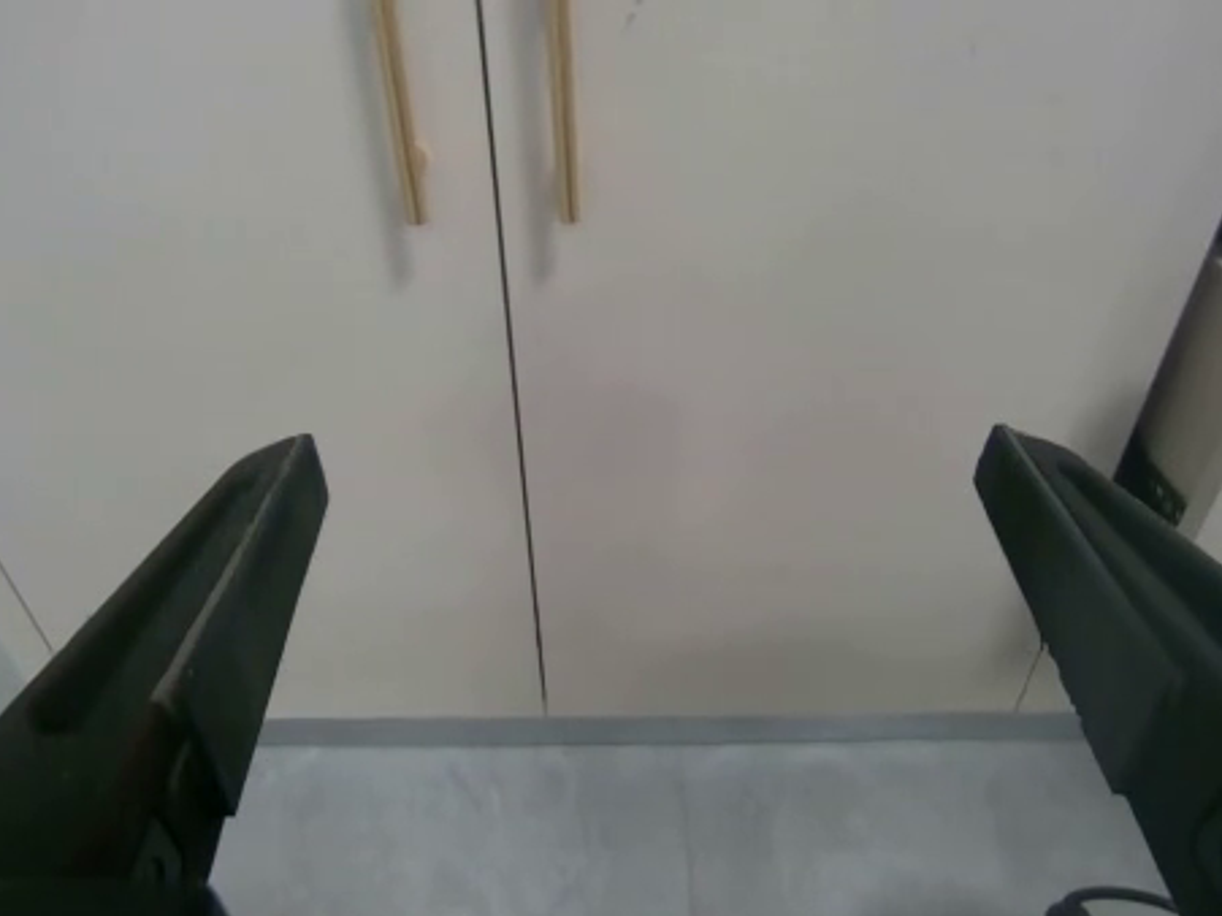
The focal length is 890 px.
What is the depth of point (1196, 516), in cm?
55.8
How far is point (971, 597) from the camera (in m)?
0.681
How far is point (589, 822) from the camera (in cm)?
78.8
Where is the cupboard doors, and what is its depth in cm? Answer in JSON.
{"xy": [814, 353], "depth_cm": 54.5}
